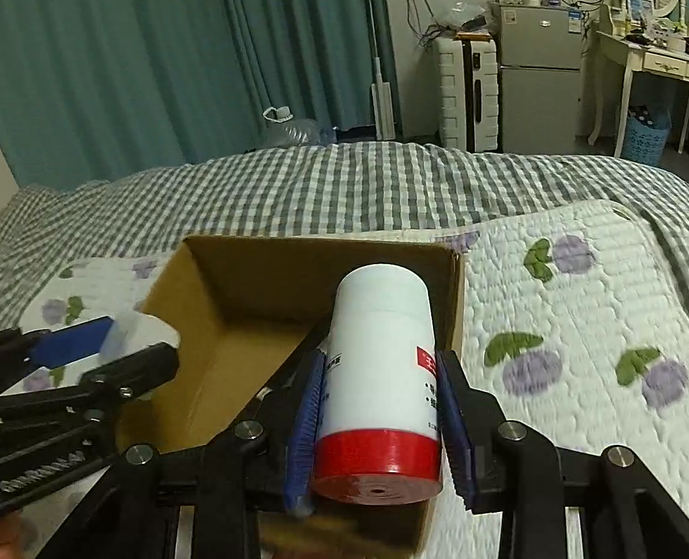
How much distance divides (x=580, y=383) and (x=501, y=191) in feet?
0.822

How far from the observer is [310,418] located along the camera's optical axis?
92 mm

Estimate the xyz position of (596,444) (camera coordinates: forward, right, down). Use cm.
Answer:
(20.3, 17.7, 12.2)

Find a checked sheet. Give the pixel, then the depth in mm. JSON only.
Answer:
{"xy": [380, 183], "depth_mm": 423}

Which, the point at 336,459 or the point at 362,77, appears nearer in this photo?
the point at 336,459

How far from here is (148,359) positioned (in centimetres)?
14.6

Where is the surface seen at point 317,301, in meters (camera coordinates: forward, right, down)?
(0.310, -0.022, 0.019)

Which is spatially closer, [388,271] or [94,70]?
[388,271]

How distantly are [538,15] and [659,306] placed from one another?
1.579 metres

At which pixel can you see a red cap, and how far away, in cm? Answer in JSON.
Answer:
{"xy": [378, 454], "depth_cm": 8.1}

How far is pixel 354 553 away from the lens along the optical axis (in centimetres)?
20.7

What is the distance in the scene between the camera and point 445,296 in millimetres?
252

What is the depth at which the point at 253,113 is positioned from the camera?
7.010ft

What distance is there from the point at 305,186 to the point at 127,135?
1.204 m

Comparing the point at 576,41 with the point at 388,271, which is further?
the point at 576,41

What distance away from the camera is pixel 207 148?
1.732 m

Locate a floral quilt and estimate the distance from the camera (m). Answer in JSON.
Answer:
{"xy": [622, 340], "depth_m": 0.244}

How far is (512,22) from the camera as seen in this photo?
1.200 m

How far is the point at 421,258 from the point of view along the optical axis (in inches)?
9.52

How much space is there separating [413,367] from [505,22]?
1.712 metres
